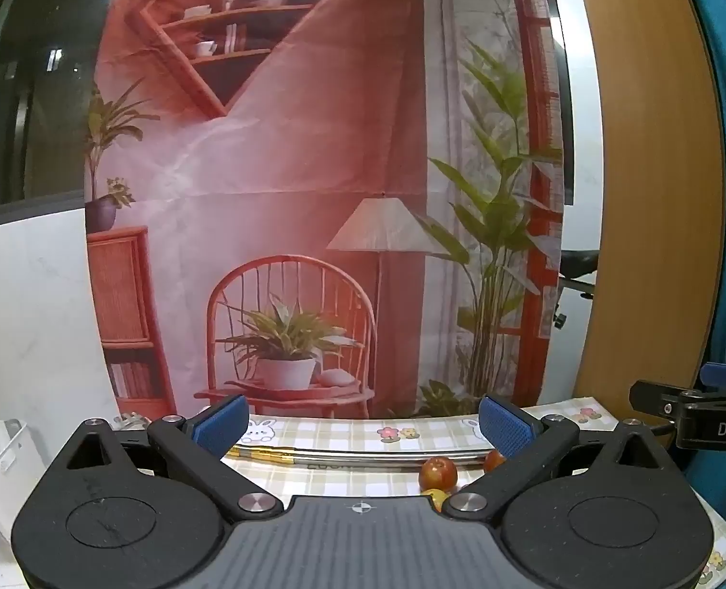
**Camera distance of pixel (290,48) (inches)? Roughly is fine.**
Estimated at 26in.

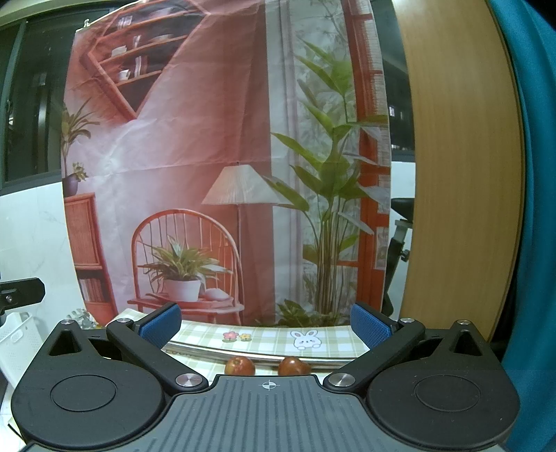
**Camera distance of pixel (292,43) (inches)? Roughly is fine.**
Estimated at 27in.

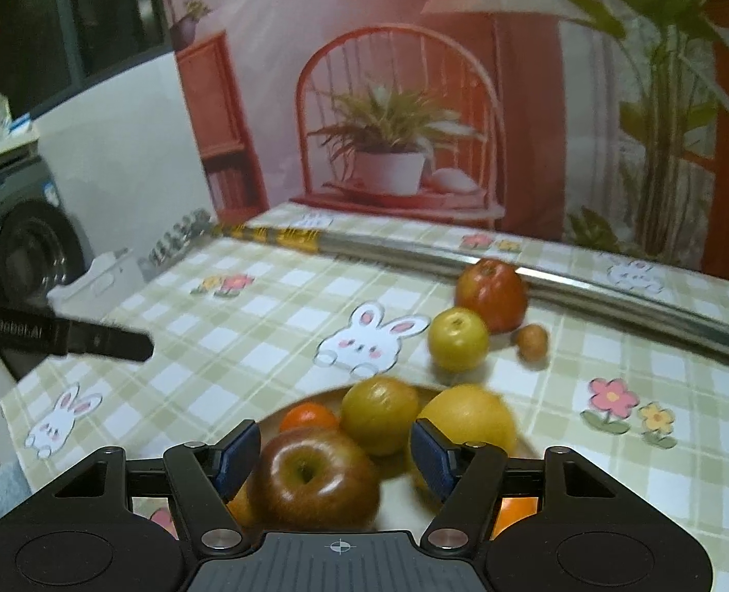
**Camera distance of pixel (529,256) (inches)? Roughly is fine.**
Estimated at 18in.

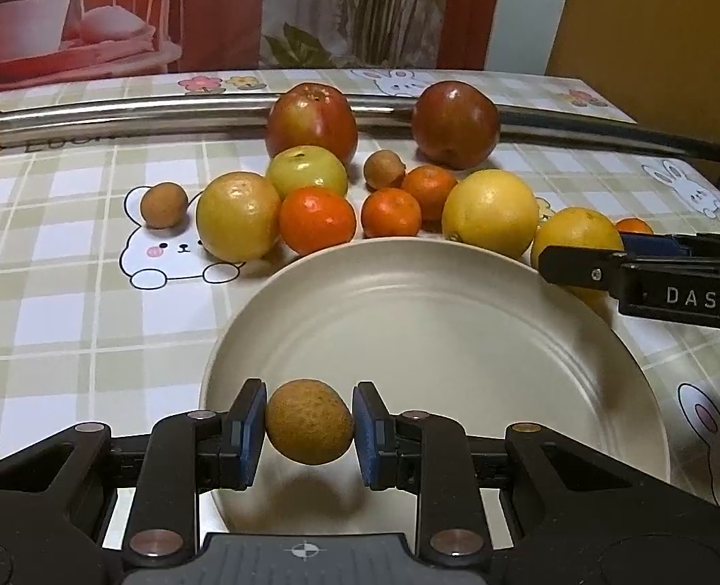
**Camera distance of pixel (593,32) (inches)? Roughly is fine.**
Estimated at 23in.

